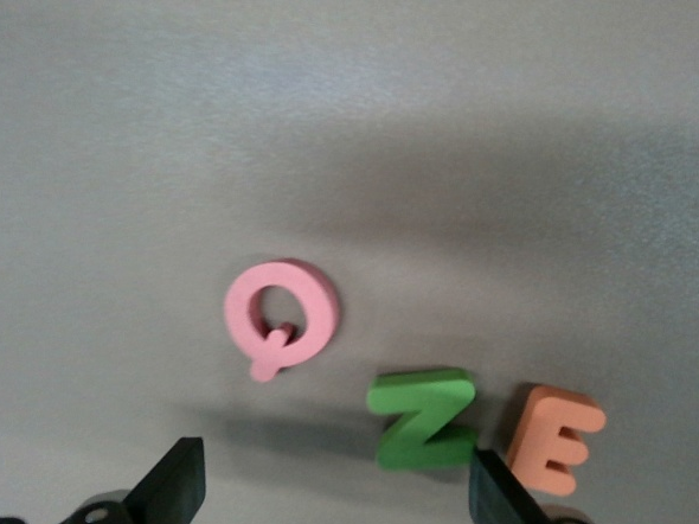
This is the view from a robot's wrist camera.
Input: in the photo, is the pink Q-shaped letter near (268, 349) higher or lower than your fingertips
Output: Higher.
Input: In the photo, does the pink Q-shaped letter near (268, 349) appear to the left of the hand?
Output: Yes.
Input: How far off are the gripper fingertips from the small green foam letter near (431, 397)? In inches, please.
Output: About 2.0 inches.
